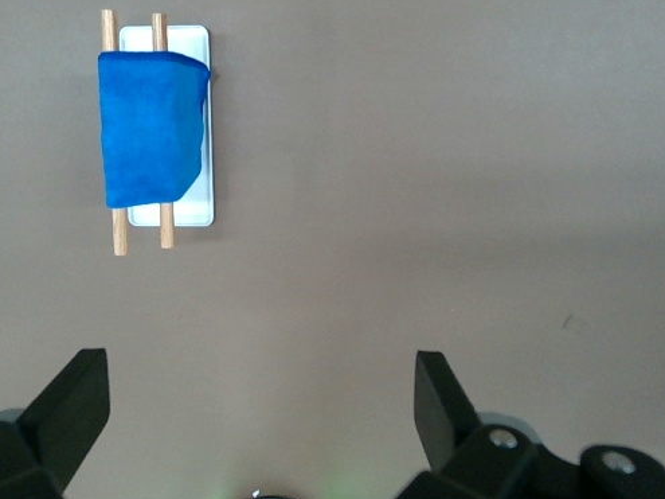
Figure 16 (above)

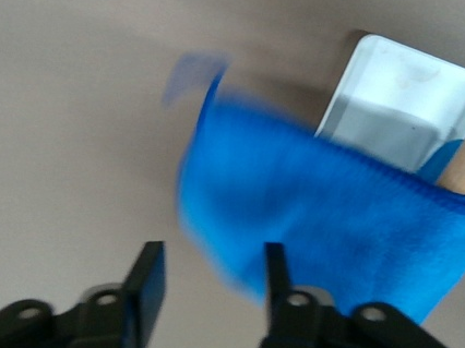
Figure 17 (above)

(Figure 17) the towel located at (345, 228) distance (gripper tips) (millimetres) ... 82
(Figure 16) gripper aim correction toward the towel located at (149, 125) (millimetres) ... 134 to the left and 91 up
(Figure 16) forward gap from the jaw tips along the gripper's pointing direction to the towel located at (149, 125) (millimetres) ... 363
